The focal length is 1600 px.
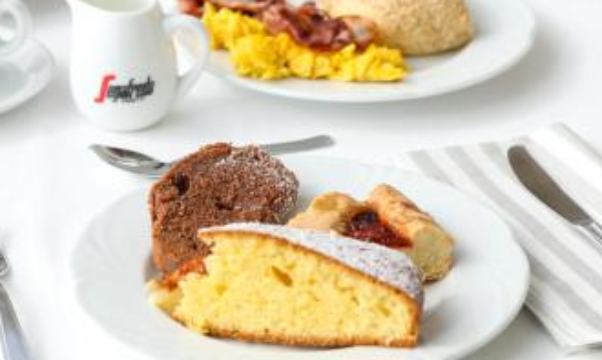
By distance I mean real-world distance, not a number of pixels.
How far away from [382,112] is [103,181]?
22cm

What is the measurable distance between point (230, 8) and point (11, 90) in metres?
0.18

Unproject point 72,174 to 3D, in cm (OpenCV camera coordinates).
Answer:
(-16, 0, 111)

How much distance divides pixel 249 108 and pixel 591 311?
0.36m

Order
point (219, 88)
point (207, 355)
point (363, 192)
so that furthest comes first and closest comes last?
point (219, 88), point (363, 192), point (207, 355)

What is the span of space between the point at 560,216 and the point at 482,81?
0.20 m

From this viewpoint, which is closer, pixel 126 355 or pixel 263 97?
pixel 126 355

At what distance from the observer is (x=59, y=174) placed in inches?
43.7

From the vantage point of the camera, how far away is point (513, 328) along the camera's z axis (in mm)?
935

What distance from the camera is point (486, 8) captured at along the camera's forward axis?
1346 mm

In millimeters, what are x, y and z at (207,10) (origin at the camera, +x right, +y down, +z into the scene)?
(-74, -133, 1265)

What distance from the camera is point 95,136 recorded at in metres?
1.16

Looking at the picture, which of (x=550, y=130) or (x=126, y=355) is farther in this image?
(x=550, y=130)

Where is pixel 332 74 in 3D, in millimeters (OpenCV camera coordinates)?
(24, -80, 1207)

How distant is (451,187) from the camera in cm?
103

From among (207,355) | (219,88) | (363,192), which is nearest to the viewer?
(207,355)

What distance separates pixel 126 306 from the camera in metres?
0.91

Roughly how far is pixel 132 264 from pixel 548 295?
0.80ft

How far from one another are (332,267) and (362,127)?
0.31 m

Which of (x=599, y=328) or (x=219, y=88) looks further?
(x=219, y=88)

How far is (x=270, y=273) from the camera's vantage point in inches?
35.2

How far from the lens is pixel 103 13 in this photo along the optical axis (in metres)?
1.13

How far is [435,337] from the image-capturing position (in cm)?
89
